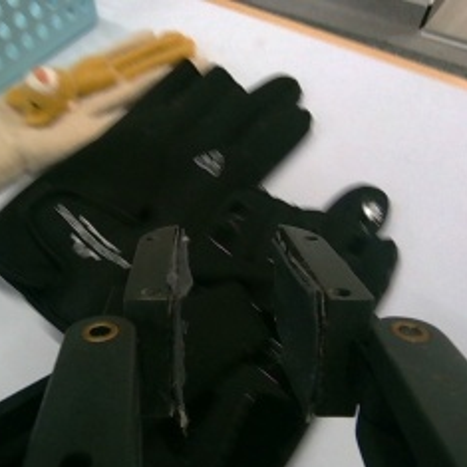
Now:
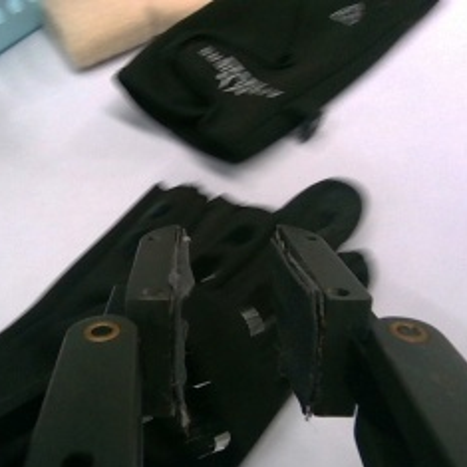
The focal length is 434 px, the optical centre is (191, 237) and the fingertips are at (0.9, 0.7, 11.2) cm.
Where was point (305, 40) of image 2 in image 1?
[170, 189]
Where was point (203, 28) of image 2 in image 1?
[62, 184]
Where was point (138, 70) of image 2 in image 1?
out of view
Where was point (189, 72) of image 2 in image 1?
[44, 234]
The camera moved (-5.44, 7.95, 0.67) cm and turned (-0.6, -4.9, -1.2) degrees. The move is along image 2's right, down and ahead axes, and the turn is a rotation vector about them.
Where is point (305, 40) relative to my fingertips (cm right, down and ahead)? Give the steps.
Same point in image 1: (170, 189)
Lens distortion: small
Corrected for the turn = (170, 189) rotated by (0.6, 4.9, 1.2) degrees = (208, 184)
Parallax in y = 184 - 40 = 144 px
Pixels from centre = 184 - 237 = -53 px
Depth = (focal length * move down - pixels from centre * move ahead) / parallax = (434 * 7.95 - (-53) * 0.67) / 144 = (3450.3 - (-35.51)) / 144 = 3485.81 / 144 = 24.2 cm
Right of the camera = (x - centre x) * depth / focal length = (305 - 191) * 24.2 / 434 = 6.4 cm
Down from the camera = (y - centre y) * depth / focal length = (40 - 237) * 24.2 / 434 = -11.0 cm
From the fingertips = (right, down, depth) - fingertips = (6.4, -11.0, 24.2) - (0.9, 0.7, 11.2) = (5.5, -11.7, 13.0) cm
Between the fingers? no
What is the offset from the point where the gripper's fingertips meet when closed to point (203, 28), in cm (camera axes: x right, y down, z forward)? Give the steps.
Same point in image 1: (62, 184)
Lens distortion: small
Corrected for the turn = (62, 184) rotated by (0.6, 4.9, 1.2) degrees = (102, 178)
Parallax in y = 178 - 28 = 150 px
Pixels from centre = 178 - 237 = -59 px
Depth = (focal length * move down - pixels from centre * move ahead) / parallax = (434 * 7.95 - (-59) * 0.67) / 150 = (3450.3 - (-39.53)) / 150 = 3489.83 / 150 = 23.3 cm
Right of the camera = (x - centre x) * depth / focal length = (203 - 191) * 23.3 / 434 = 0.6 cm
Down from the camera = (y - centre y) * depth / focal length = (28 - 237) * 23.3 / 434 = -11.2 cm
From the fingertips = (right, down, depth) - fingertips = (0.6, -11.2, 23.3) - (0.9, 0.7, 11.2) = (-0.3, -11.9, 12.1) cm
Between the fingers? no
